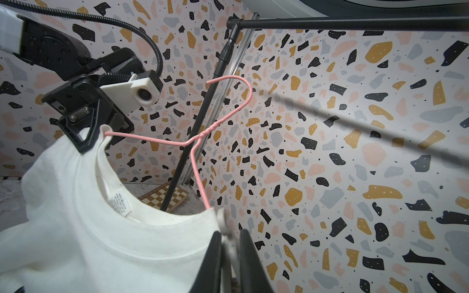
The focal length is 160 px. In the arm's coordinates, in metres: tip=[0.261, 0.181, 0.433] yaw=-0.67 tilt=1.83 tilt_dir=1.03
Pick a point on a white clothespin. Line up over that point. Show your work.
White clothespin: pixel (223, 220)
Spot straight below the gripper: (232, 239)
Offset right in the image ≈ -0.008 m
Offset up in the image ≈ 0.004 m
Image right, in the arm's axes = (cos(yaw), sin(yaw)) = (cos(-0.67), sin(-0.67)) = (0.784, -0.621)
Image up, in the arm's axes = (-sin(yaw), cos(yaw)) = (0.621, 0.784)
Move = offset right × image right + offset up × image up = -0.008 × (0.784, -0.621) + 0.004 × (0.621, 0.784) = (-0.004, 0.008) m
Target = tip + move = (0.261, 0.181) + (-0.004, 0.008) = (0.257, 0.189) m
Length of the move = √((-0.004)² + 0.008²) = 0.009 m
Lined up already (within 0.02 m)? 0.009 < 0.02, so yes
